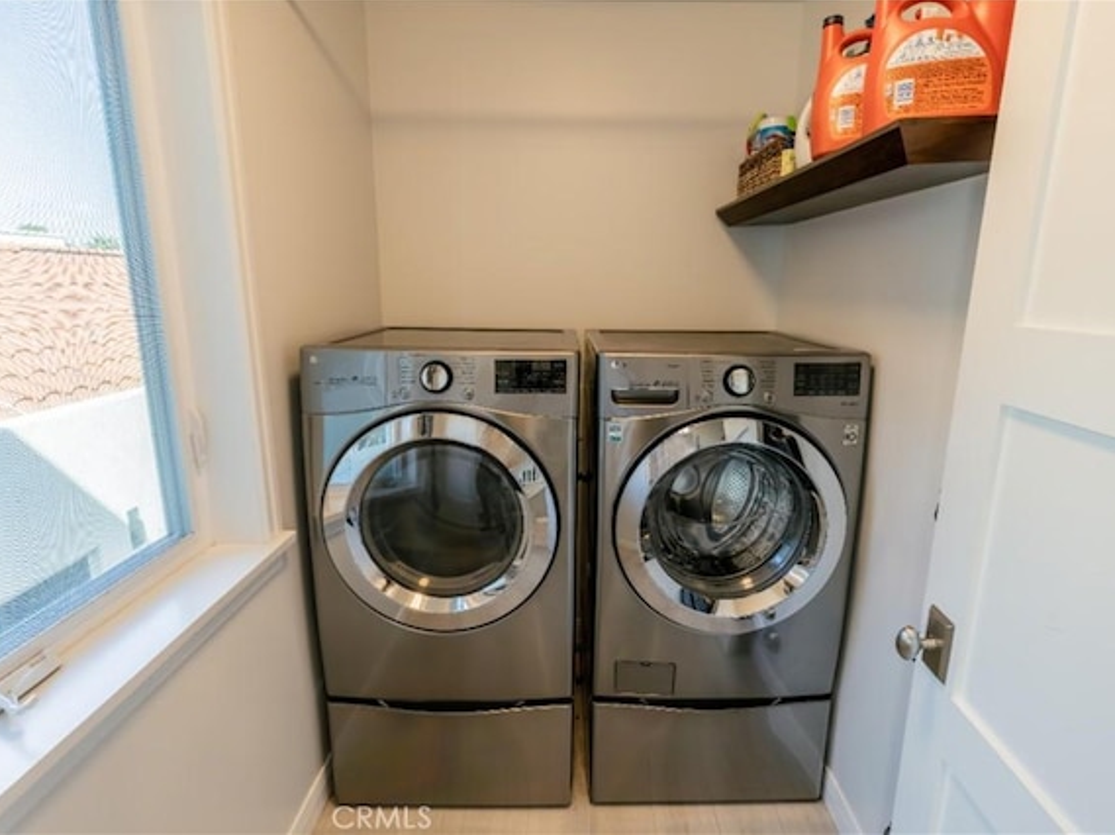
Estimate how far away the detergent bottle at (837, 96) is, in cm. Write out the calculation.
Edge pixels: (839, 14), (824, 155)
Real size ~ 27.7 cm
Apparent size = sqrt((839 - 824)**2 + (155 - 14)**2) = 142 px
Focal length ~ 580 px
Depth = focal length * real size / apparent size = 580 * 27.7 / 142 = 113.1 cm
